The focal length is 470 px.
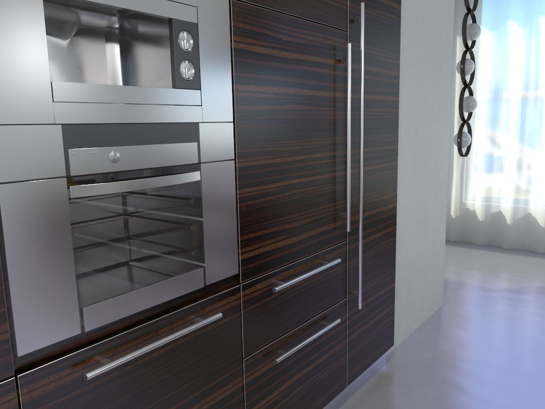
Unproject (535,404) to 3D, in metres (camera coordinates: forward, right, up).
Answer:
(2.48, 1.38, -1.05)

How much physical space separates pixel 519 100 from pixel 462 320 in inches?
113

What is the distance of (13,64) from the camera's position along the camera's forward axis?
1064 mm

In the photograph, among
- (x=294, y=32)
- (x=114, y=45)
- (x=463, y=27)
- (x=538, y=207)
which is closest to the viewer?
(x=114, y=45)

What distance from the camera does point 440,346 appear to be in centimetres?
314

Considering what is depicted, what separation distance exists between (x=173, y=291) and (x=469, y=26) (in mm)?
4189

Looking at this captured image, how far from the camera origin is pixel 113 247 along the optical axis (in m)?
1.31

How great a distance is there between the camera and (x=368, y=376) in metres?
2.79

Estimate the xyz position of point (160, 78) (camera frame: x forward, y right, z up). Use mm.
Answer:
(1475, -348, 393)

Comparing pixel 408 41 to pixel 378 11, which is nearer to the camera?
pixel 378 11

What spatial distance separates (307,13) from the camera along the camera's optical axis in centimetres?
194

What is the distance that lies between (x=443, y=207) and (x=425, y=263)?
500 mm

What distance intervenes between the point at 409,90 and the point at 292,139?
4.51ft

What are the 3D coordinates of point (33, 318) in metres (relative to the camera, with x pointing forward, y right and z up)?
(1.15, -0.58, -0.28)

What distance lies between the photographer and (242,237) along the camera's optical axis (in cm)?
174

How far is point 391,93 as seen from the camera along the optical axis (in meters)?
2.63

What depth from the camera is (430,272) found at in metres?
3.56

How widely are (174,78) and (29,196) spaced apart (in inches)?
21.9

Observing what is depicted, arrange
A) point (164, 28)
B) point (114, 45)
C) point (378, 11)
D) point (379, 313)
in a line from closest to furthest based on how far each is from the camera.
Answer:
point (164, 28), point (114, 45), point (378, 11), point (379, 313)

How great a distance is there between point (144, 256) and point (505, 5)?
209 inches

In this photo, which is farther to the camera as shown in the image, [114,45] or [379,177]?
[379,177]

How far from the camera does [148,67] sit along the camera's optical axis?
1505 millimetres

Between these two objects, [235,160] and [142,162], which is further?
[235,160]
